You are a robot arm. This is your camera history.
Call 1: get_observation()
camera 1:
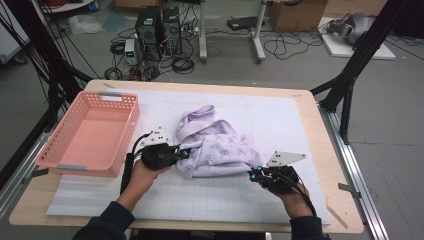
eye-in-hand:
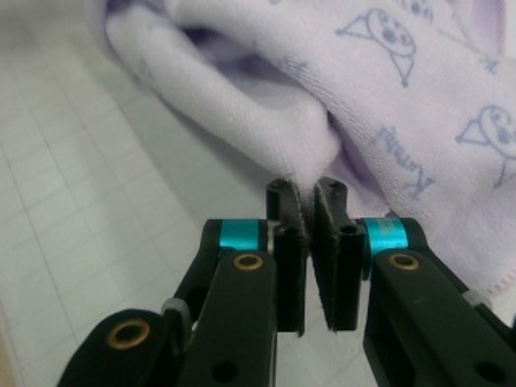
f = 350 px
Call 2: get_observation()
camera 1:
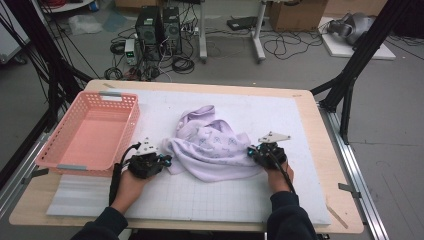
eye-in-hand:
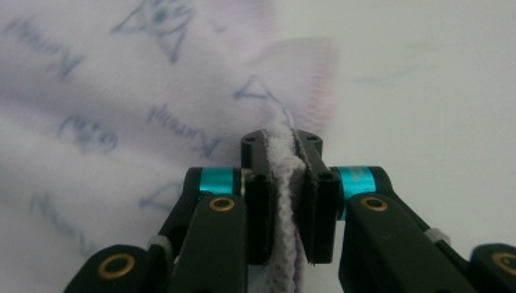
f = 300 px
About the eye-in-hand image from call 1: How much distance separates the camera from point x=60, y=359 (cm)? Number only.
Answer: 15
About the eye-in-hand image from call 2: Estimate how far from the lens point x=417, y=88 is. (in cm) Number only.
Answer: 16
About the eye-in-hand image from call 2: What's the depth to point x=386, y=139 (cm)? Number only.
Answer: 14
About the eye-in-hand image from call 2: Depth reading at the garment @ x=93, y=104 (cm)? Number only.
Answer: 12
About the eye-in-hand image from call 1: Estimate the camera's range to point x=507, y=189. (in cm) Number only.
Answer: 13
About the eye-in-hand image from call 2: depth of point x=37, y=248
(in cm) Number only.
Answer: 9
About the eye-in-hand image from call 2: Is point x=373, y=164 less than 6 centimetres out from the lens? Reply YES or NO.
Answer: NO.
